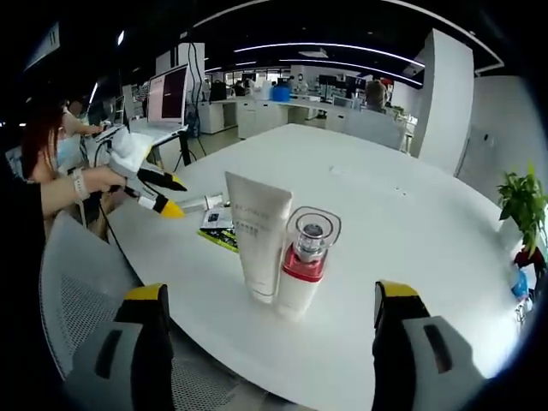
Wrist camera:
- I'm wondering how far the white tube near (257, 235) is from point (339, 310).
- About 7.0 inches
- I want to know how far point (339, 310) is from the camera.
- About 8.5 inches
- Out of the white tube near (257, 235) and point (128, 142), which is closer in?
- The white tube near (257, 235)
